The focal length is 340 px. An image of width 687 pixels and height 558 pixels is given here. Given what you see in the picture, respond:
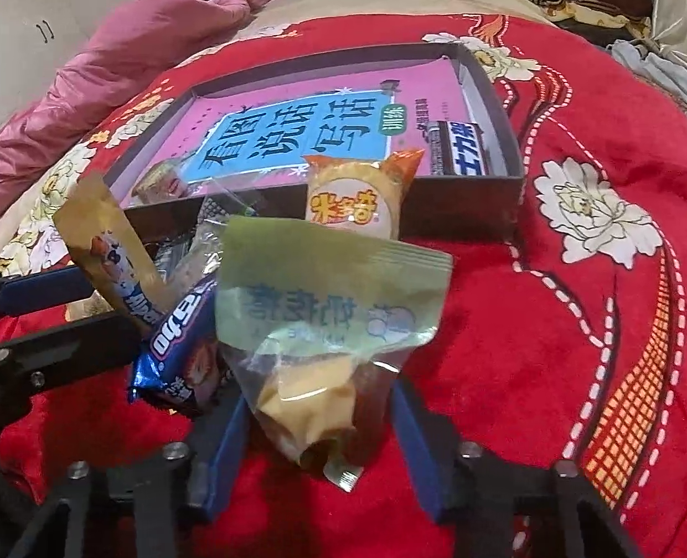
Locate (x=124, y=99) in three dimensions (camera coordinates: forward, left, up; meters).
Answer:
(0.590, 0.499, 0.429)

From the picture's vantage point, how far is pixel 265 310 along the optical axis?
0.102 m

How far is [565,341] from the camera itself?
0.377 feet

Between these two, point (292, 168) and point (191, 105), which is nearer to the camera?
point (292, 168)

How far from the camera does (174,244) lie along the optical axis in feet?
0.559

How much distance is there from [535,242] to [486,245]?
1.12 inches

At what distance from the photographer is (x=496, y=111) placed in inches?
7.02

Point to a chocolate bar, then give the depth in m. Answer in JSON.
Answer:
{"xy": [460, 147], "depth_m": 0.161}

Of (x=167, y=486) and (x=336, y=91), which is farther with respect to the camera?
(x=336, y=91)

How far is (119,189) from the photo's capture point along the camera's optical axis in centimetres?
24.9

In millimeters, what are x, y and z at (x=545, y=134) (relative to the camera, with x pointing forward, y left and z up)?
(188, -139, 100)

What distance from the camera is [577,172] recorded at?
179 mm

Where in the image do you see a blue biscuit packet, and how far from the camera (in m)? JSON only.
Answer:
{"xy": [177, 336], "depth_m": 0.094}

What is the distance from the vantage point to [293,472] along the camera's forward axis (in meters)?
0.115

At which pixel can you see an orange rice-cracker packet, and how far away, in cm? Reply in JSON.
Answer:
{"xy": [356, 198], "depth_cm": 12.1}

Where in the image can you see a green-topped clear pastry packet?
[327, 297]

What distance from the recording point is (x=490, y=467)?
0.068m

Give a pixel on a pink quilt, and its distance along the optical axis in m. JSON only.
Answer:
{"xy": [68, 93], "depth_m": 0.495}

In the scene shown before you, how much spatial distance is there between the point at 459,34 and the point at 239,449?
1.751 ft

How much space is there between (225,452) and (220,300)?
1.74 inches

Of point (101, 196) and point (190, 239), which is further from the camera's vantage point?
point (190, 239)

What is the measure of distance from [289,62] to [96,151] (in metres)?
0.280
